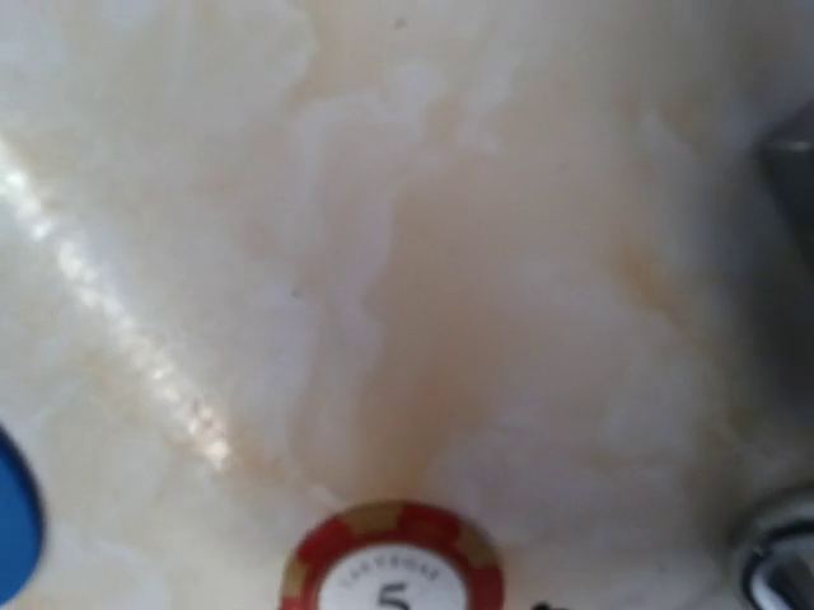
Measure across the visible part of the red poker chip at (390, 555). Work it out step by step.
Actual span ≈ 3.5 cm
Opposite edges: (293, 555), (496, 555)
Span in the image = 496 − 293 = 203 px
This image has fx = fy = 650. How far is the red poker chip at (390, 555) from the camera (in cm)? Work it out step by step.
Depth = focal length × actual span ÷ span in the image = 650 × 3.5 ÷ 203 = 11.2 cm
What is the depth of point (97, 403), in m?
0.100
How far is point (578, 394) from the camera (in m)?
0.103
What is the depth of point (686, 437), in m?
0.106
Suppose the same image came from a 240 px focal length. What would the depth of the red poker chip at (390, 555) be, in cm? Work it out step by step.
Depth = focal length × actual span ÷ span in the image = 240 × 3.5 ÷ 203 = 4.1 cm
